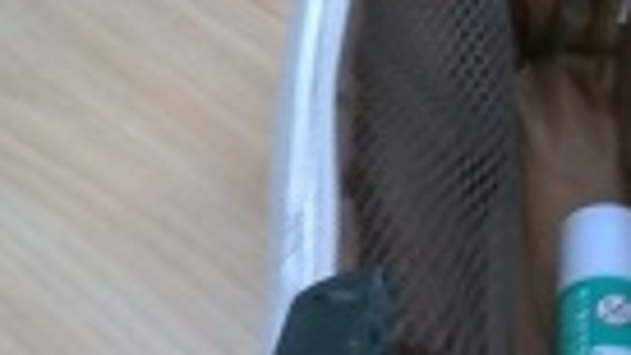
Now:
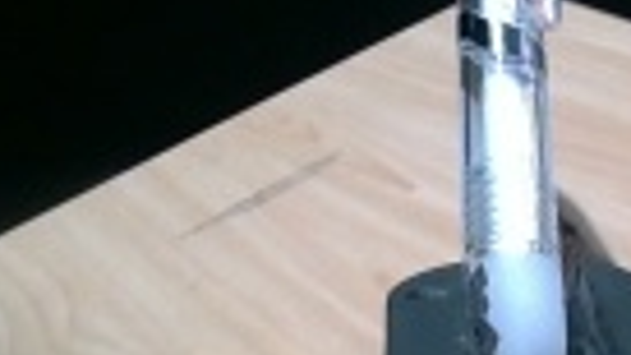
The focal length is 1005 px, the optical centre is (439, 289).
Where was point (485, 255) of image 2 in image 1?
moved
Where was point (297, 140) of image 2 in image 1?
out of view
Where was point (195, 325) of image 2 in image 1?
[41, 42]
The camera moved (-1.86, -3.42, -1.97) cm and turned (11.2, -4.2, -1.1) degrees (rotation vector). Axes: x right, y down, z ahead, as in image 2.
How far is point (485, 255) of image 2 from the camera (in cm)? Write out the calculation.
Same point in image 1: it moved, so can't triangulate
Depth by eye ~ 10.2 cm
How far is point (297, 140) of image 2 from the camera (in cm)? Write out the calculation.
Same point in image 1: out of view, so can't triangulate
Depth by eye ~ 51.2 cm
